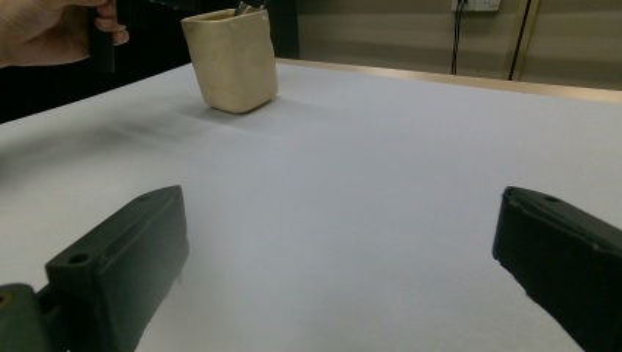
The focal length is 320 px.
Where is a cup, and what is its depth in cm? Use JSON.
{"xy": [228, 38], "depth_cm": 34.1}
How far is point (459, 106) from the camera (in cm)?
35.1
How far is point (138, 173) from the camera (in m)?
0.301
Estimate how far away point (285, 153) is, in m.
0.303
